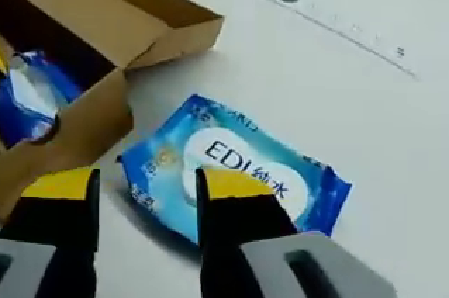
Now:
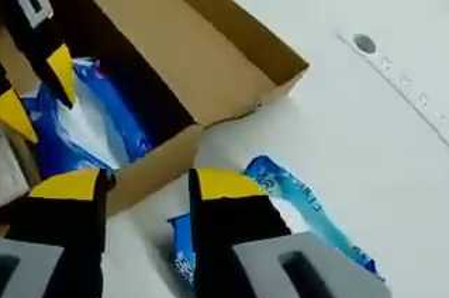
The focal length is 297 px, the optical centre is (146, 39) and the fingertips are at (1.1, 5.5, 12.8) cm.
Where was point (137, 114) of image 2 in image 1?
[79, 83]
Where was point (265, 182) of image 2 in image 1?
[201, 117]
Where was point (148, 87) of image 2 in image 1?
[83, 58]
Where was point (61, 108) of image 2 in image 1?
[16, 88]
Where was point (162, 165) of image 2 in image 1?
[96, 105]
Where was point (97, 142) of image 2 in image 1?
[47, 105]
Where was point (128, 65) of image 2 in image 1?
[67, 47]
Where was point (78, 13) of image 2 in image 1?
[22, 19]
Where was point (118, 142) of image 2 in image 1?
[63, 101]
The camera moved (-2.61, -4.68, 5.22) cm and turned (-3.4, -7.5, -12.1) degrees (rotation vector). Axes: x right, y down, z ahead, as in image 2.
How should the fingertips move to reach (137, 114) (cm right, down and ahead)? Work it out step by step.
Same point in image 1: (79, 83)
Lens distortion: small
Without the rotation = (79, 83) rotated by (3.4, 7.5, 12.1) degrees = (113, 54)
Parallax in y = 54 - 114 = -60 px
Pixels from centre = 54 - 39 = 15 px
Depth = (focal length * move down - pixels from centre * move ahead) / parallax = (297 * (-4.68) - 15 * 5.22) / (-60) = (-1389.96 - 78.3) / (-60) = -1468.26 / (-60) = 24.5 cm
Right of the camera = (x - centre x) * depth / focal length = (137 - 146) * 24.5 / 297 = -0.7 cm
Down from the camera = (y - centre y) * depth / focal length = (114 - 39) * 24.5 / 297 = 6.2 cm
Offset = (right, down, depth) - fingertips = (-0.7, 6.2, 24.5) - (1.1, 5.5, 12.8) = (-1.8, 0.7, 11.7) cm
Between the fingers? no
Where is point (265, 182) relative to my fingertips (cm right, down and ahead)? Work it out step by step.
Same point in image 1: (201, 117)
Lens distortion: too large to triangulate
Depth by eye ~ 19.9 cm
Right of the camera ~ 9.3 cm
Down from the camera ~ 11.2 cm
Offset = (right, down, depth) - fingertips = (9.3, 11.2, 19.9) - (1.1, 5.5, 12.8) = (8.2, 5.7, 7.1) cm
Between the fingers? no
